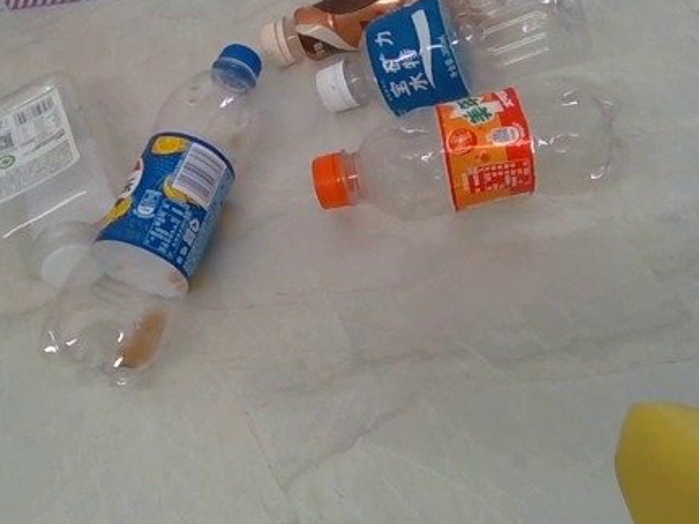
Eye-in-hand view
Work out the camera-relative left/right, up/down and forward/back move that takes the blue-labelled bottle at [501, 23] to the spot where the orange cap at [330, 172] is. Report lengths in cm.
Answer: 9.7 centimeters to the left; 8.4 centimeters down; 1.1 centimeters back
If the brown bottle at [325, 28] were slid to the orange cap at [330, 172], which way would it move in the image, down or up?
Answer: down
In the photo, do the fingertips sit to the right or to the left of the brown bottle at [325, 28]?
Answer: left
